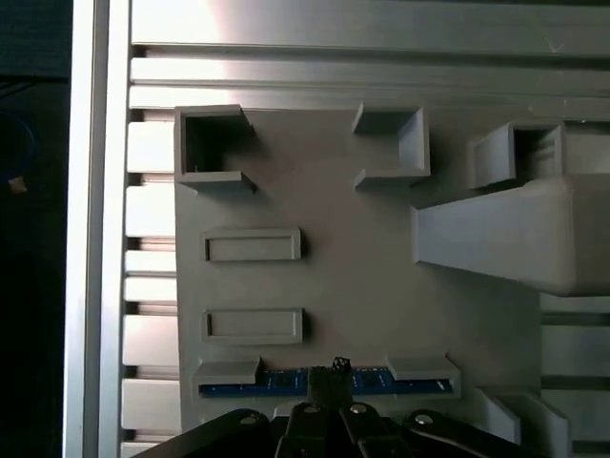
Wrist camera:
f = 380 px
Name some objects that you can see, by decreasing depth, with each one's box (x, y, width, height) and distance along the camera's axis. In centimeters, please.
- gray plastic fixture plate: [175, 108, 365, 321], 22.4 cm
- blue circuit board: [199, 367, 254, 31], 20.8 cm

